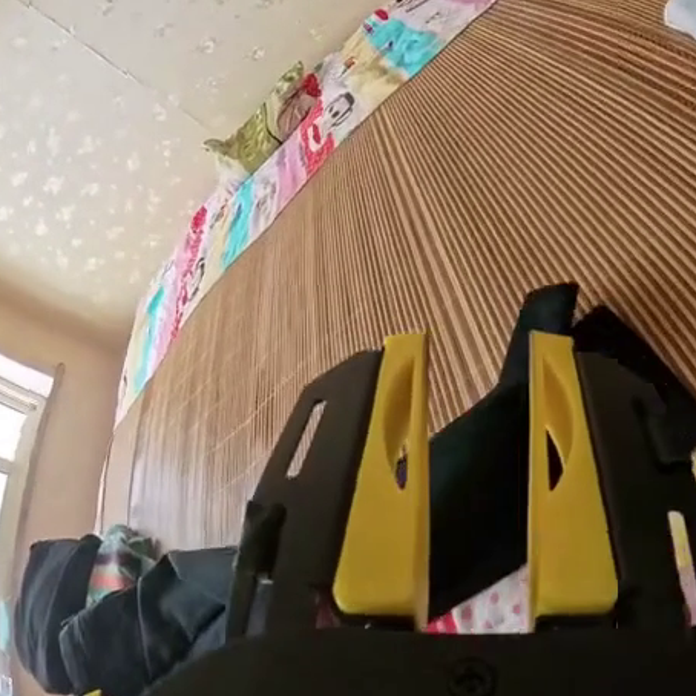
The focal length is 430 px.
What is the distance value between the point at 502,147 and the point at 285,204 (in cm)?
57.5

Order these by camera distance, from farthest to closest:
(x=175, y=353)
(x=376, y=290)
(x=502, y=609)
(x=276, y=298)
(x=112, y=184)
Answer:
(x=112, y=184) > (x=175, y=353) > (x=276, y=298) > (x=376, y=290) > (x=502, y=609)

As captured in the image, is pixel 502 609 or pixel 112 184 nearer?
pixel 502 609

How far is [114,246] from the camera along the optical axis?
1649 mm

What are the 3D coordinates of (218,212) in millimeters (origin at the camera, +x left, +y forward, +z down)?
(428, 1345, -422)

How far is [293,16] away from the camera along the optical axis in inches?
43.44

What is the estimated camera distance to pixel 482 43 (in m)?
0.535

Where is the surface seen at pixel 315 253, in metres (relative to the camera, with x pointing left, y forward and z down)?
(0.052, 0.637, -0.137)

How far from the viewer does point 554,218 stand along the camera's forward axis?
31.0cm

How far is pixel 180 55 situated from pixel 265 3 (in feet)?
1.014

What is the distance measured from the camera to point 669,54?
25.9 centimetres

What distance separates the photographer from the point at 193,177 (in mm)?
1477

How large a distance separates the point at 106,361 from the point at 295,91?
147.9 centimetres

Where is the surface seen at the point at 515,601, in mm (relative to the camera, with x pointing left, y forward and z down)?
(-91, 215, 152)

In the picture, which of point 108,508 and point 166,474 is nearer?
point 166,474

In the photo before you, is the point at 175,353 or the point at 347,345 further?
the point at 175,353

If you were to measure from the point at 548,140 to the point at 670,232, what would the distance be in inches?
7.03

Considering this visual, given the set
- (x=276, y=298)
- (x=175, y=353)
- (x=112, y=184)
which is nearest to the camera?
(x=276, y=298)

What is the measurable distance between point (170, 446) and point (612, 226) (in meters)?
0.841

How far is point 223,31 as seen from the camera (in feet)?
3.676

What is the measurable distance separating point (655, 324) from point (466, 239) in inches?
8.03

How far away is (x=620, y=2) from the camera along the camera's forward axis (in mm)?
336

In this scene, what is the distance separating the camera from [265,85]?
1260 millimetres
